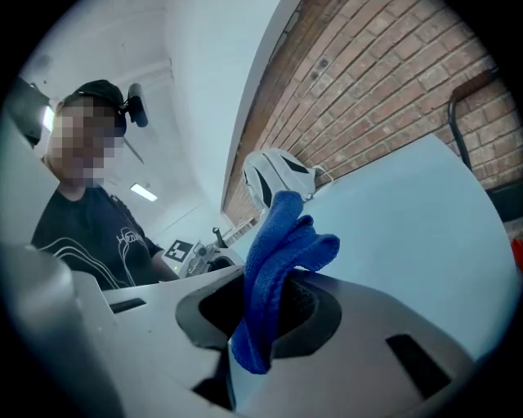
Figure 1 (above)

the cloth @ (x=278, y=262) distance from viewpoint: 0.08 m.
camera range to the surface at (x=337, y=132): 0.46 m.
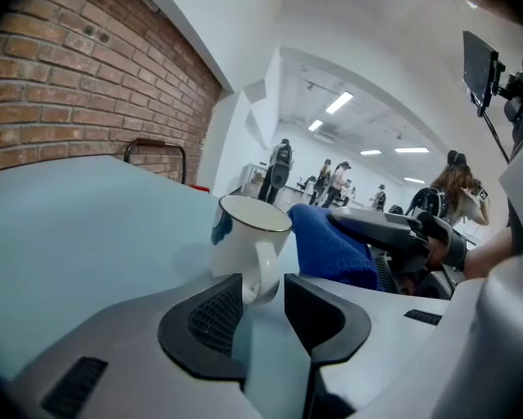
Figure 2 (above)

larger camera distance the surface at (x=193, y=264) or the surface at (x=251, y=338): The surface at (x=193, y=264).
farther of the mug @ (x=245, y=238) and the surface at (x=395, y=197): The surface at (x=395, y=197).
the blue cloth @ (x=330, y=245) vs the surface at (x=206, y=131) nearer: The blue cloth @ (x=330, y=245).
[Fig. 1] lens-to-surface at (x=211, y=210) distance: 3.95 m.
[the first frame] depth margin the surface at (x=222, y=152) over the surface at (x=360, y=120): 0.81 m.
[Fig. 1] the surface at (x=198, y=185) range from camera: 3.87 m.
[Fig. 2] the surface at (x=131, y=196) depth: 0.24 m.
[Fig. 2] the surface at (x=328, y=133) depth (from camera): 4.74 m.
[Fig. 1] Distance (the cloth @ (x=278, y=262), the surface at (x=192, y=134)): 2.06 m.
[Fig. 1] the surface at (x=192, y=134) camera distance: 1.50 m.
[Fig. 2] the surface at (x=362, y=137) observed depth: 4.14 m.
